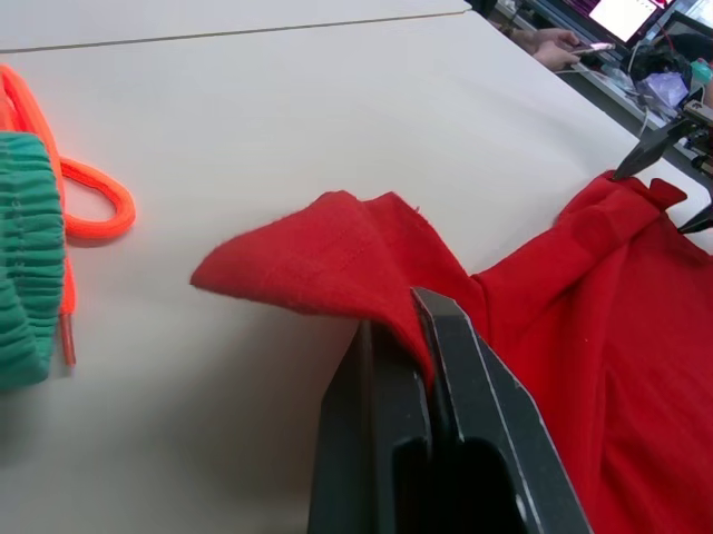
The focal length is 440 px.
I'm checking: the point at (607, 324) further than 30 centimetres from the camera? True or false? False
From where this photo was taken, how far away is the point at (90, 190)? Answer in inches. About 4.6 inches
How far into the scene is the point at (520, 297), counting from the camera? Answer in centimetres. About 15.2 centimetres
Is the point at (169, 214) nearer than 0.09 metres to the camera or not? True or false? False
